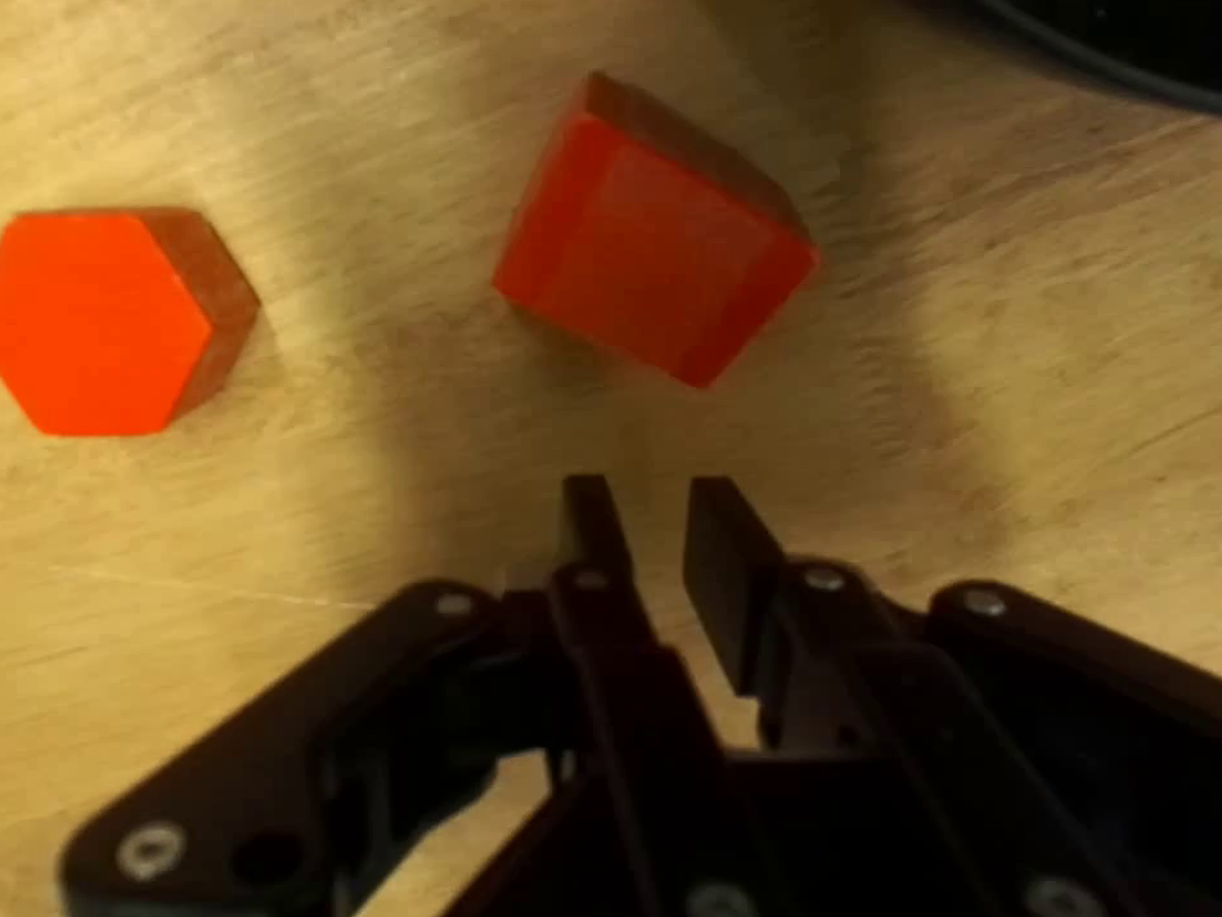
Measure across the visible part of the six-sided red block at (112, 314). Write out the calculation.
Actual size ≈ 3.5 cm
Opposite edges: (110, 208), (116, 436)
Size in pixels = sqrt((116 - 110)^2 + (436 - 208)^2) = 228 px
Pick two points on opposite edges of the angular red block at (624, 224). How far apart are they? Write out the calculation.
Actual size ≈ 4.2 cm
Opposite edges: (535, 174), (777, 310)
Size in pixels = sqrt((777 - 535)^2 + (310 - 174)^2) = 278 px
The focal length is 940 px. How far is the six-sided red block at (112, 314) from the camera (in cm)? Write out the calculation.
Depth = focal length * actual size / size in pixels = 940 * 3.5 / 228 = 14.4 cm
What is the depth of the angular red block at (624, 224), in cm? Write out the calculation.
Depth = focal length * actual size / size in pixels = 940 * 4.2 / 278 = 14.2 cm
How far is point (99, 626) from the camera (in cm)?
19.3
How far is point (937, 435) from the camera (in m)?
0.179
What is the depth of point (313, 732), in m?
0.095
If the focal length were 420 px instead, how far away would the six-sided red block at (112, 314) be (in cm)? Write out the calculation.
Depth = focal length * actual size / size in pixels = 420 * 3.5 / 228 = 6.4 cm
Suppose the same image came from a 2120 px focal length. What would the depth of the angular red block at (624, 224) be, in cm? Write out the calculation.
Depth = focal length * actual size / size in pixels = 2120 * 4.2 / 278 = 32.0 cm
